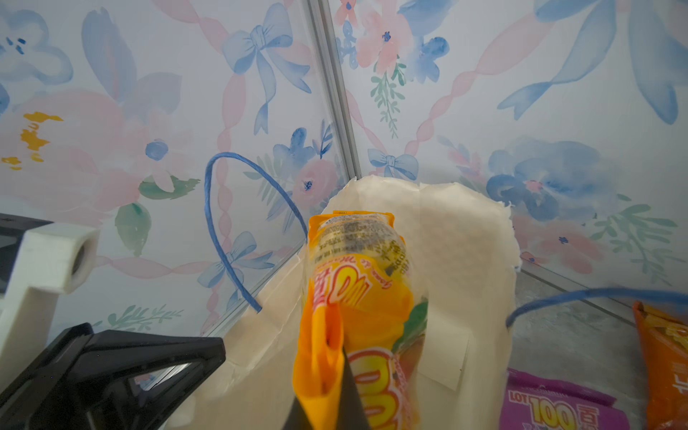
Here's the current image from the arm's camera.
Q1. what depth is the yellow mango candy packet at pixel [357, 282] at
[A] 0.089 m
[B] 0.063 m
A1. [A] 0.089 m

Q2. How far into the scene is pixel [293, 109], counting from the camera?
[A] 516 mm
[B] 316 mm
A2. [A] 516 mm

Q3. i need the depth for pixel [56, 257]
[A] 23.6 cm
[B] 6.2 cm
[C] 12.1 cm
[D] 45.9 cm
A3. [C] 12.1 cm

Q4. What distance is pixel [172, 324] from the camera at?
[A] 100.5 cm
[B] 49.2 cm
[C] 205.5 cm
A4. [B] 49.2 cm

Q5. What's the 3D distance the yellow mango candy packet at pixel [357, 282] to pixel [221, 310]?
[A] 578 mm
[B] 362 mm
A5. [A] 578 mm

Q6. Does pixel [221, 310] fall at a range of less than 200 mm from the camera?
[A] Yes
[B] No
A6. [B] No

